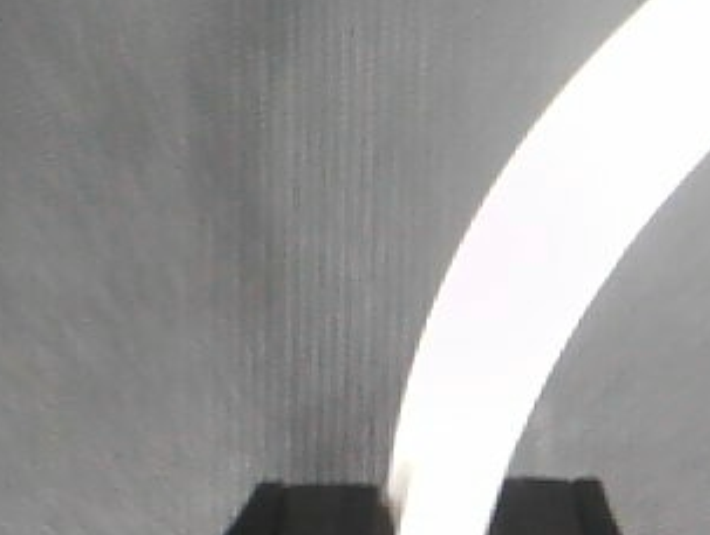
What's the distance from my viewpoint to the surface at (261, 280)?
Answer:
0.217 m
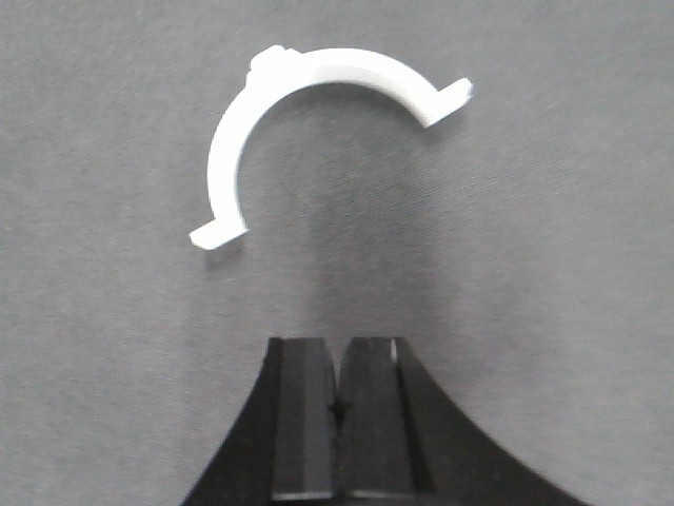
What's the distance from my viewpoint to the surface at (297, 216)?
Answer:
0.264 m
